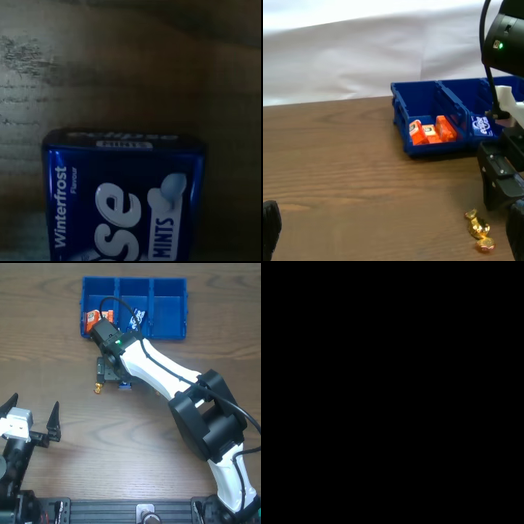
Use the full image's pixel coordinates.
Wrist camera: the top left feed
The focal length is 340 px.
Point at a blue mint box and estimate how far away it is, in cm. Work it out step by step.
Pixel: (124, 236)
Opposite edges: (49, 239), (191, 239)
Apparent span = 191 − 49 = 142 px
Actual span ≈ 3.4 cm
Depth = focal length × actual span ÷ apparent span = 340 × 3.4 ÷ 142 = 8.1 cm
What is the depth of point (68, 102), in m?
0.098
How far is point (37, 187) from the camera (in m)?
0.104
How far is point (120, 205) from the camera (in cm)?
7.8
